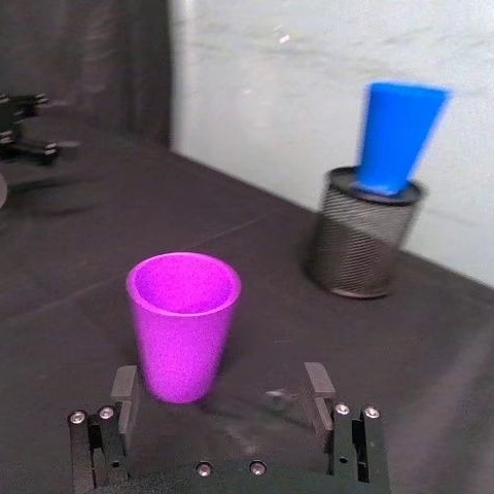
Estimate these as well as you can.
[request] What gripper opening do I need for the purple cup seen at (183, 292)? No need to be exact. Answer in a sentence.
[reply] The width across the purple cup seen at (183, 292) works out to 6 centimetres.
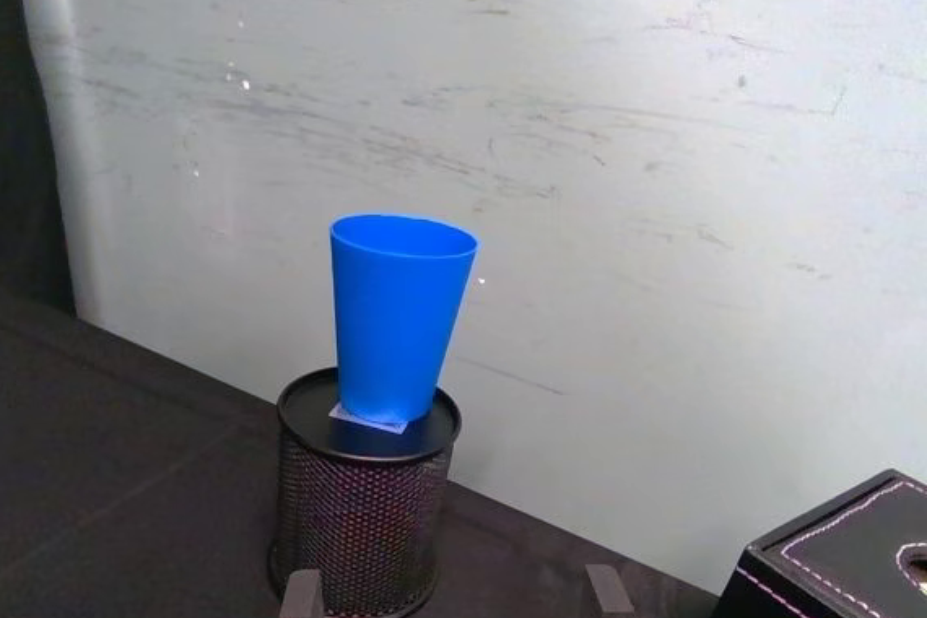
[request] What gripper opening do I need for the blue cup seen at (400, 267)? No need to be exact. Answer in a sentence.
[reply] The width across the blue cup seen at (400, 267) works out to 5 centimetres.
